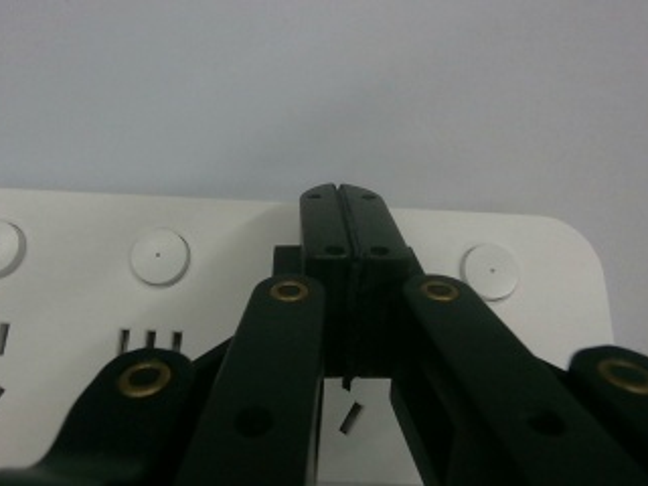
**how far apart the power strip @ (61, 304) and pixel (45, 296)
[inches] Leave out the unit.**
0.2

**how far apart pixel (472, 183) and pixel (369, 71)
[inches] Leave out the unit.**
2.3

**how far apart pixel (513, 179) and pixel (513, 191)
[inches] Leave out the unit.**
0.2

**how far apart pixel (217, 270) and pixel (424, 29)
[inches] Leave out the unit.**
5.1

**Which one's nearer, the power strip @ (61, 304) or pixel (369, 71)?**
power strip @ (61, 304)

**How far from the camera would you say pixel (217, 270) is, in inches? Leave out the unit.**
4.4

